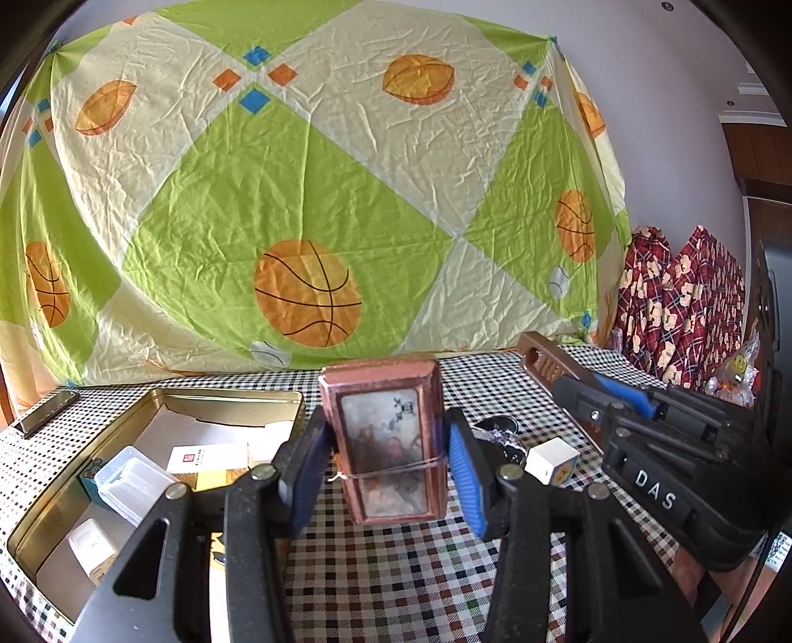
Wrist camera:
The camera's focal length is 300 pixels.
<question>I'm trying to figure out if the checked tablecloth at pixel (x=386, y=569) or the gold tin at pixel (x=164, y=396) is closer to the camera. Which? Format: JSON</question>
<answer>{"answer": "checked tablecloth"}</answer>
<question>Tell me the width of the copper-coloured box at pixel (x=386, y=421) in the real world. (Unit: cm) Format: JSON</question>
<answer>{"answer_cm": 4.1}</answer>
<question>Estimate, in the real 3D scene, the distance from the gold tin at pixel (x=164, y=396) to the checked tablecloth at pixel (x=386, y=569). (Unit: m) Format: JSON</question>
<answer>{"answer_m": 0.305}</answer>
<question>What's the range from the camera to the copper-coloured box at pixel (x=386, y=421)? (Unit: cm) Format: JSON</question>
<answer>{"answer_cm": 10.3}</answer>
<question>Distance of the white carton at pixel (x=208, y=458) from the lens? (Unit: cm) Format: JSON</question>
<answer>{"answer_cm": 20.8}</answer>
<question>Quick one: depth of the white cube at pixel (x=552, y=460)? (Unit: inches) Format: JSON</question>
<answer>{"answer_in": 8.1}</answer>
